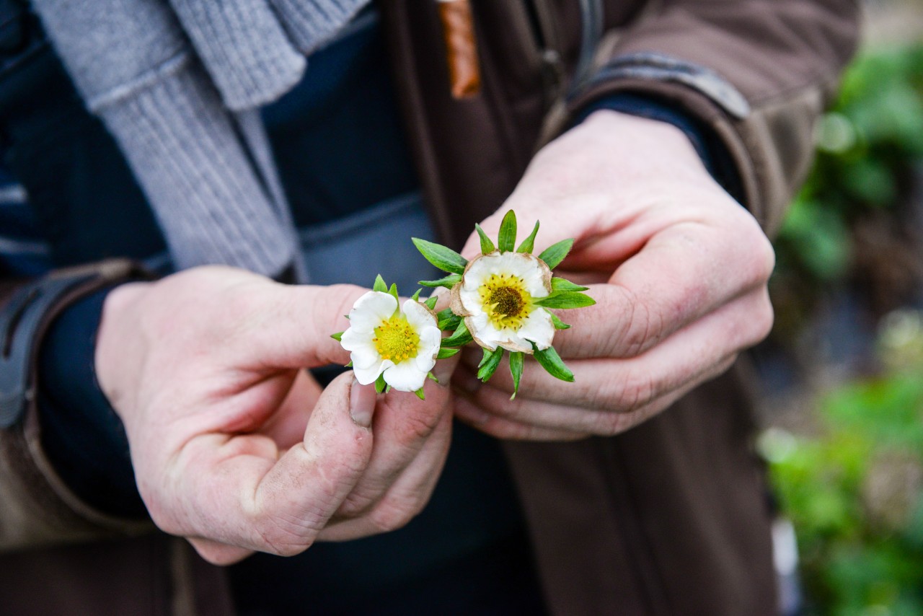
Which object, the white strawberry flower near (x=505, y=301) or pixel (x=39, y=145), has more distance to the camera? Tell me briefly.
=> Farther: pixel (x=39, y=145)
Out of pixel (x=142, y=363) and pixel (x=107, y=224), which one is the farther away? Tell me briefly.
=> Looks like pixel (x=107, y=224).
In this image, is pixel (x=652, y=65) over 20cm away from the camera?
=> Yes
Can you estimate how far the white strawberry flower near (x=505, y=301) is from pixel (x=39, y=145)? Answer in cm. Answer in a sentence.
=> They're about 19.6cm apart.
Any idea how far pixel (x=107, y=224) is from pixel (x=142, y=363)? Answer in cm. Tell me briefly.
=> Close to 7.9cm.
